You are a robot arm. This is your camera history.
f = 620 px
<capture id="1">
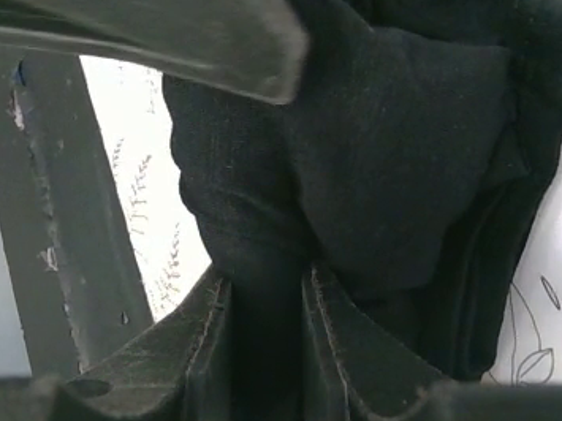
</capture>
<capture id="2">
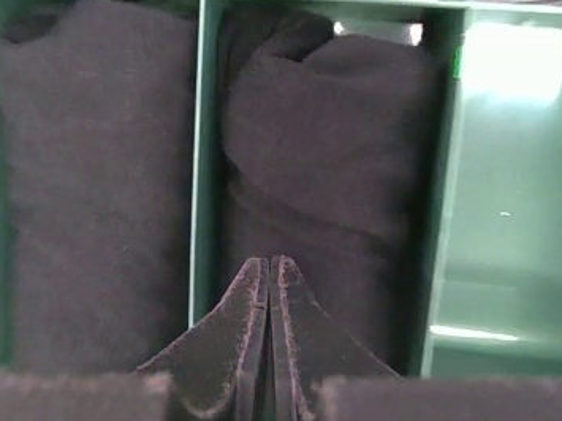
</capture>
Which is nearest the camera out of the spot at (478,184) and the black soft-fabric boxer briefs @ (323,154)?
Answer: the black soft-fabric boxer briefs @ (323,154)
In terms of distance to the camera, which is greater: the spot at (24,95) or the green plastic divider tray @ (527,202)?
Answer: the green plastic divider tray @ (527,202)
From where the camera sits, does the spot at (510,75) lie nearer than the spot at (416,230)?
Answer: no
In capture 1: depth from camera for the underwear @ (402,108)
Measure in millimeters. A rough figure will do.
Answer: 115 millimeters
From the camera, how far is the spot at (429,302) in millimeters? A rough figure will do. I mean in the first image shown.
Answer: 141 millimeters
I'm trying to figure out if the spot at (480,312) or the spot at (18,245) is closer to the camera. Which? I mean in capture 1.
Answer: the spot at (480,312)
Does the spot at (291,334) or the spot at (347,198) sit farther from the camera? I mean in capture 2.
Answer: the spot at (347,198)
